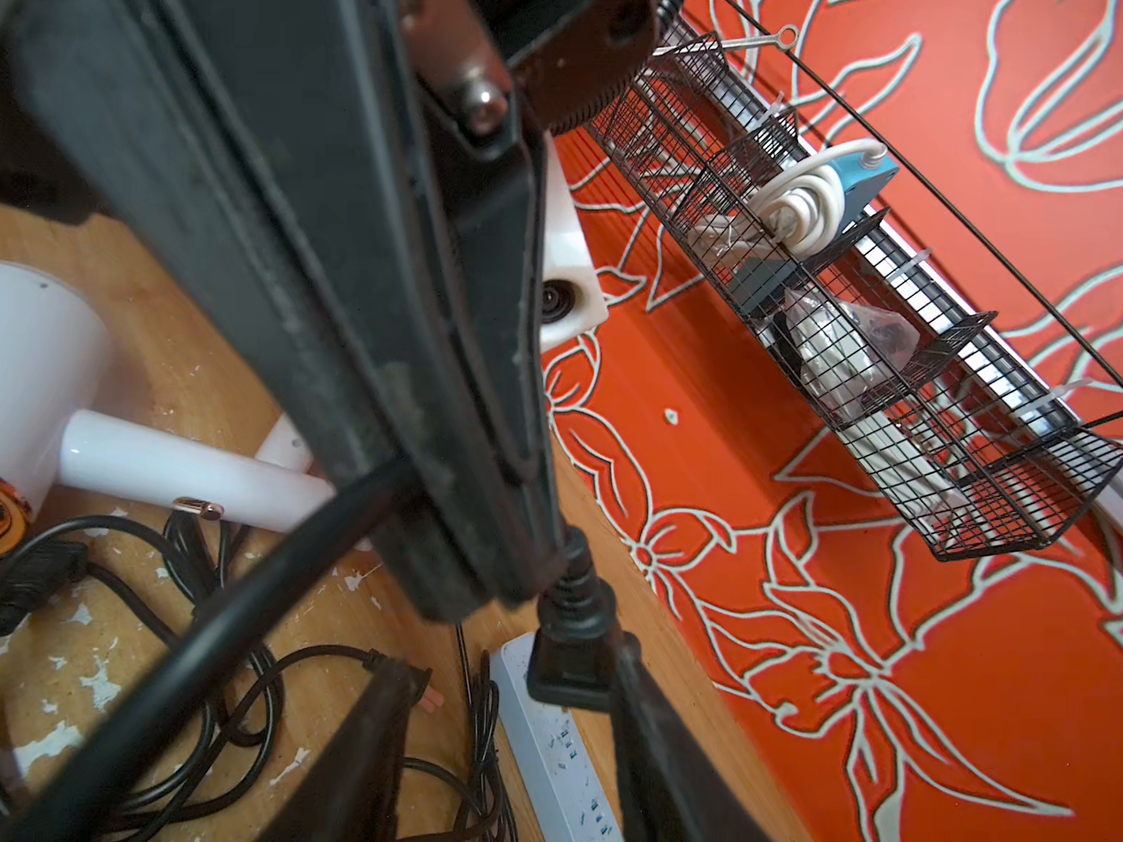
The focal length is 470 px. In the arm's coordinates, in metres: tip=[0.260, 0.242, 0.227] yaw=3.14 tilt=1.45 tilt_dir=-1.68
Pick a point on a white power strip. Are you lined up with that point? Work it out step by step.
White power strip: at (552, 743)
Where the gripper would land if it went straight down: below the image
Error right in the image ~ 0.197 m
Error up in the image ~ 0.090 m
Image right, in the arm's axes = (cos(yaw), sin(yaw)) = (cos(3.14), sin(3.14)) = (-1.000, 0.002)
Image up, in the arm's axes = (-sin(yaw), cos(yaw)) = (-0.002, -1.000)
Move = error right * image right + error up * image up = 0.197 * (-1.000, 0.002) + 0.090 * (-0.002, -1.000) = (-0.197, -0.090) m
New position = tip + move = (0.260, 0.242) + (-0.197, -0.090) = (0.063, 0.152) m
Length of the move = sqrt((-0.197)**2 + (-0.090)**2) = 0.217 m
Lined up (within 0.02 m)? 0.217 >= 0.02, so no
